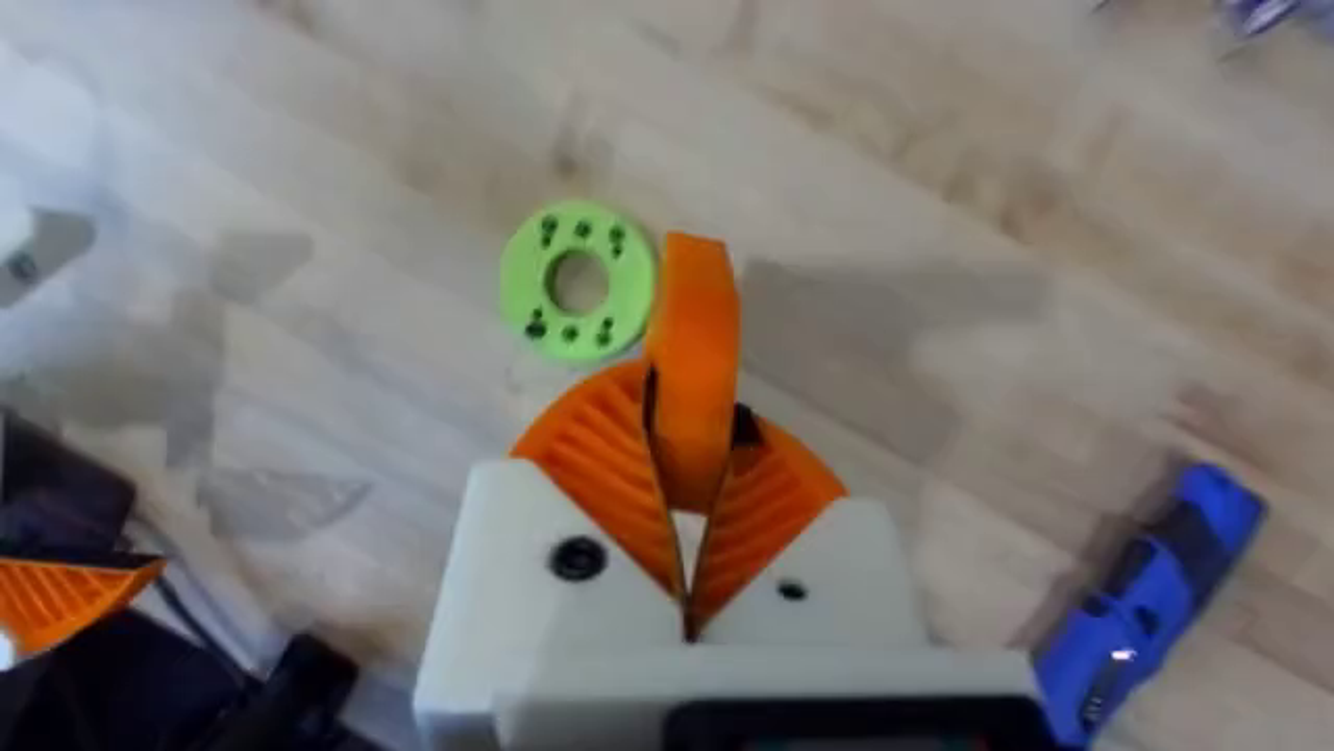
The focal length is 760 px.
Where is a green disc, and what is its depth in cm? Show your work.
Pixel: (576, 226)
Endpoints: (578, 201), (578, 359)
Span in pixels = 359 − 201 = 158 px
True span ≈ 8.7 cm
Distance from the camera = focal length × true span ÷ span in pixels = 760 × 8.7 ÷ 158 = 41.8 cm
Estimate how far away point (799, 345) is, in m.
0.44
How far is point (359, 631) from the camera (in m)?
0.47
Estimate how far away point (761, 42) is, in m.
0.42
